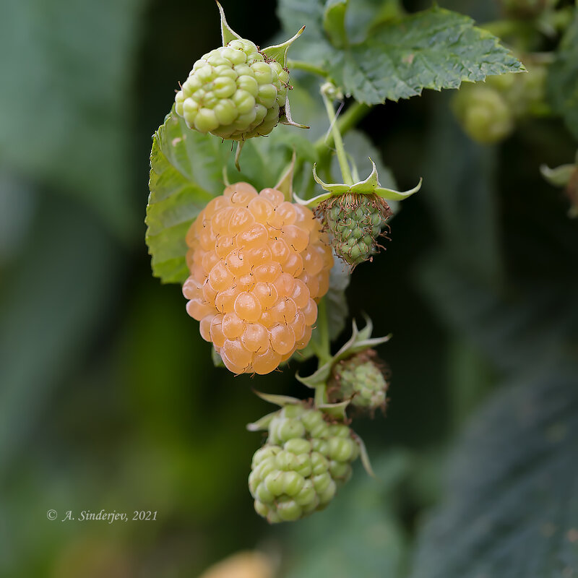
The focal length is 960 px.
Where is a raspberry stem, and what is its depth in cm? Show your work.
Position in the image: (337, 135)
Opposite edges: (324, 84), (348, 184)
Size in the image = √((348 - 324)² + (184 - 84)²) = 103 px
Actual size ≈ 1.4 cm
Distance = focal length × actual size / size in the image = 960 × 1.4 / 103 = 13.0 cm
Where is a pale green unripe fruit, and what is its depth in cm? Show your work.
Position in the image: (234, 93)
Opposite edges: (175, 108), (287, 79)
Size in the image = √((287 - 175)² + (108 - 79)²) = 116 px
Actual size ≈ 1.4 cm
Distance = focal length × actual size / size in the image = 960 × 1.4 / 116 = 11.6 cm
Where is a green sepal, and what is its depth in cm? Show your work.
Position in the image: (357, 188)
Opposite edges: (293, 196), (420, 186)
Size in the image = √((420 - 293)² + (196 - 186)²) = 127 px
Actual size ≈ 1.7 cm
Distance = focal length × actual size / size in the image = 960 × 1.7 / 127 = 12.9 cm
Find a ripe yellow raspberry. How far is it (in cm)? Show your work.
Position in the image: (255, 277)
Opposite edges: (251, 186), (256, 372)
Size in the image = √((256 - 251)² + (372 - 186)²) = 186 px
Actual size ≈ 2.5 cm
Distance = focal length × actual size / size in the image = 960 × 2.5 / 186 = 12.9 cm
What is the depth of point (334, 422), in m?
0.14
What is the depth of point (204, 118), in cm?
11.7
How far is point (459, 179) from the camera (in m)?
0.19
